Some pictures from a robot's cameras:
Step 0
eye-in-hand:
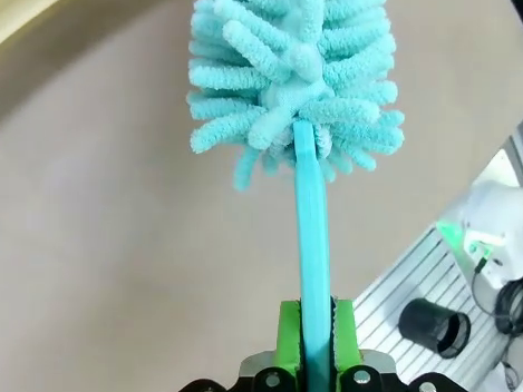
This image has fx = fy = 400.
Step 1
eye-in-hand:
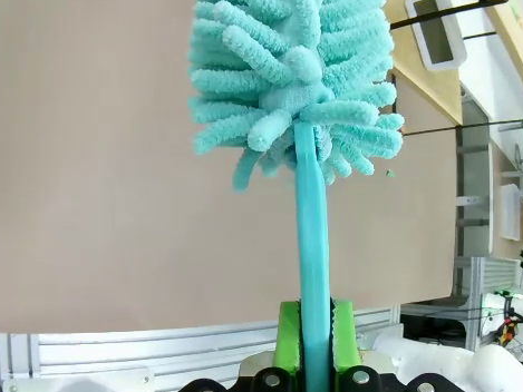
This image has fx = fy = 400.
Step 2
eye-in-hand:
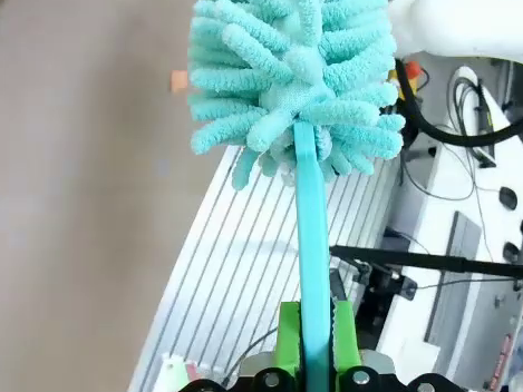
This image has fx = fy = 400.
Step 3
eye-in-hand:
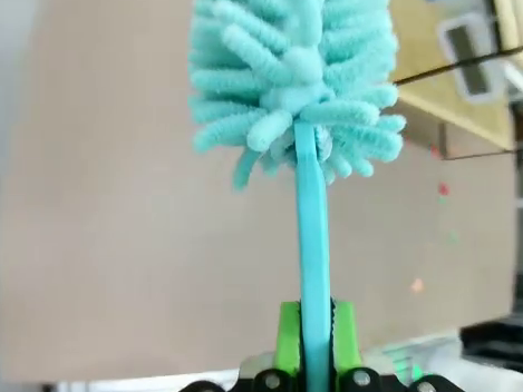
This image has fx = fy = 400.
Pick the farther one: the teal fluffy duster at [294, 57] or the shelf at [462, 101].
shelf

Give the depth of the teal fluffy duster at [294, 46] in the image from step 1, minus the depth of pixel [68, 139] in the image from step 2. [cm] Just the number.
-35.5

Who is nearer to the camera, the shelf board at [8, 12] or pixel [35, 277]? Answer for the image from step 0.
shelf board at [8, 12]

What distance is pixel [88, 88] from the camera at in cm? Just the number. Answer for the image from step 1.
40.7

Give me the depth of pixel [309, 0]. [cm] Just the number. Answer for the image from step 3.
11.3

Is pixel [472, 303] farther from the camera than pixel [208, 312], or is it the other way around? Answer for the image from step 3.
pixel [472, 303]

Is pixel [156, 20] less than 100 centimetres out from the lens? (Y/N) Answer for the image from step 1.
Y.

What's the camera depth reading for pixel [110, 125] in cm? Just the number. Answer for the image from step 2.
49.6

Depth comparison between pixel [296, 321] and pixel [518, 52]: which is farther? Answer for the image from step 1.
pixel [518, 52]

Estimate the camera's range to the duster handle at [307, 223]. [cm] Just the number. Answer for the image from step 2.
12.2

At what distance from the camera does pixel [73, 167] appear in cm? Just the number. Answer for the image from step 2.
46.9

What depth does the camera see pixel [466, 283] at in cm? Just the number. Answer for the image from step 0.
69.7

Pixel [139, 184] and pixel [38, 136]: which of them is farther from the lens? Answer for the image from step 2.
pixel [139, 184]

